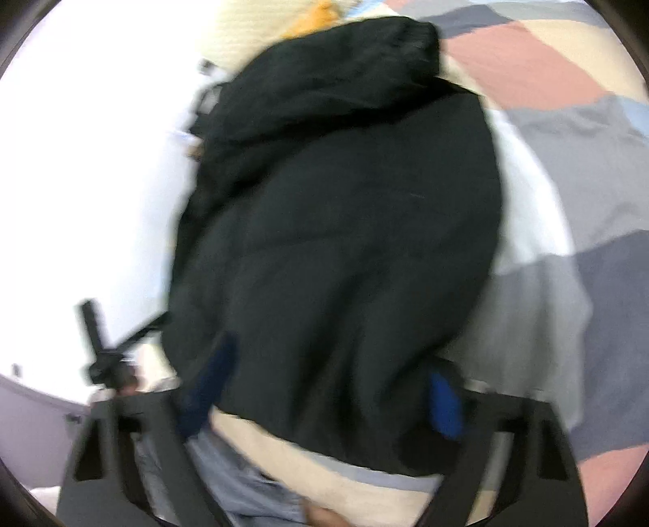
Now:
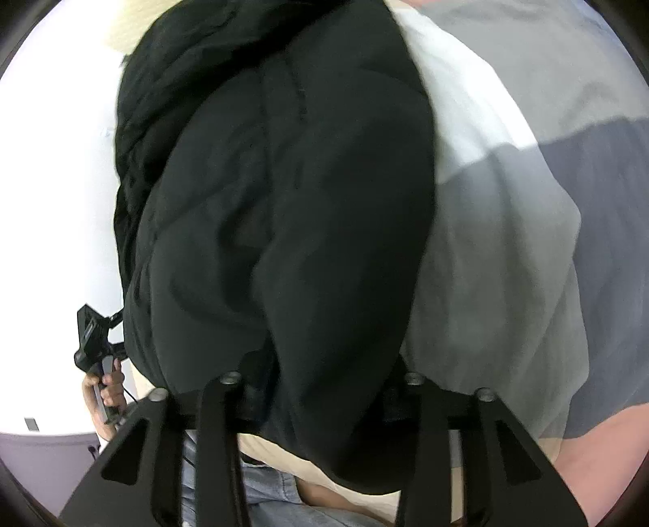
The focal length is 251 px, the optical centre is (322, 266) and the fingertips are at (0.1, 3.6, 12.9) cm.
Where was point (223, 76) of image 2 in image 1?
[330, 126]
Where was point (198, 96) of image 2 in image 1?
[301, 136]
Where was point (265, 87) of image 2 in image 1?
[379, 156]
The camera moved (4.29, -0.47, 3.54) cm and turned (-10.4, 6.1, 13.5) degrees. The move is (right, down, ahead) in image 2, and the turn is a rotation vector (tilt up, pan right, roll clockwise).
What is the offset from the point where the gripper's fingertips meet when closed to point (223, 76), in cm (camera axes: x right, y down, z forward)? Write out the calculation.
Match in image 1: (330, 126)
Lens distortion: too large to triangulate
Estimated depth ≈ 18.1 cm
Right of the camera ≈ -9.9 cm
Down from the camera ≈ -19.1 cm
From the fingertips = (right, down, depth) - fingertips = (-9.9, -19.1, 18.1) - (0.1, 3.6, 12.9) = (-10.0, -22.7, 5.2) cm
If I closed now, would that point be between the fingertips? no
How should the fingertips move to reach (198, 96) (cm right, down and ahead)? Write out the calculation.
Match in image 1: (301, 136)
Lens distortion: too large to triangulate
Estimated depth ≈ 19.5 cm
Right of the camera ≈ -13.1 cm
Down from the camera ≈ -18.1 cm
From the fingertips = (right, down, depth) - fingertips = (-13.1, -18.1, 19.5) - (0.1, 3.6, 12.9) = (-13.2, -21.7, 6.6) cm
If I closed now, would that point be between the fingertips? no
